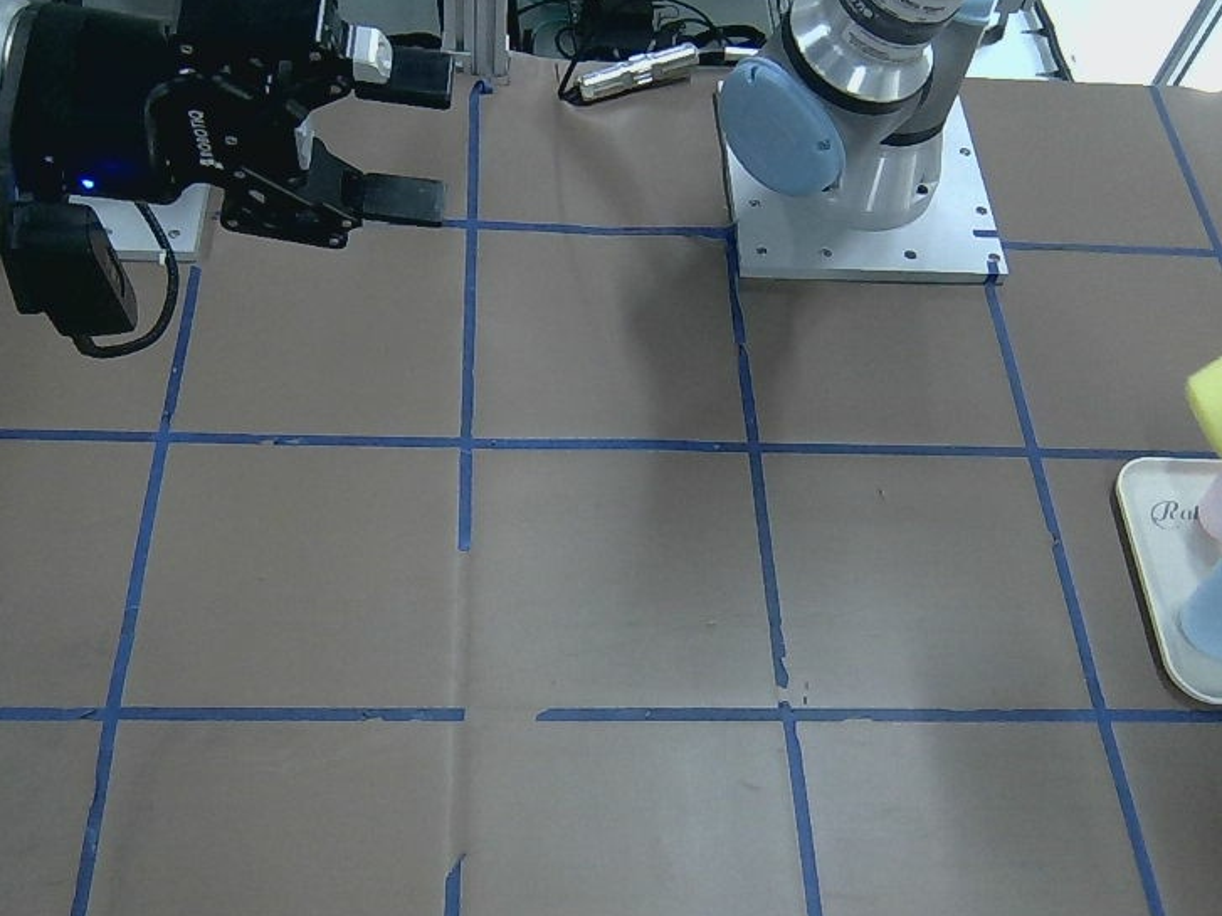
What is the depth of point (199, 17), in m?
0.431
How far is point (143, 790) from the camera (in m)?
0.811
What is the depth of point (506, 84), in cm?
118.2
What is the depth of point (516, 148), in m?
1.146
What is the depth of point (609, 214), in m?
1.101
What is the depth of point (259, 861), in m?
0.797
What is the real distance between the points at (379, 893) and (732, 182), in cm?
72.2
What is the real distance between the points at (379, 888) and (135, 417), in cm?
44.2
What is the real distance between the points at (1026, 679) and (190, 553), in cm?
64.5
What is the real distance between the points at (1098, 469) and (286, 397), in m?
0.686
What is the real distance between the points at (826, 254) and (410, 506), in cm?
45.7
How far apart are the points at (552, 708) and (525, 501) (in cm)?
17.9
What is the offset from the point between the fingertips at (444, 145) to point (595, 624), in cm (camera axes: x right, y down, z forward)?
7.9, 23.5, 38.6
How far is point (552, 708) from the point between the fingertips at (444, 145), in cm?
46.1
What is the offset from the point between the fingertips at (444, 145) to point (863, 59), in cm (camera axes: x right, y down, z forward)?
26.8, -17.4, 33.2
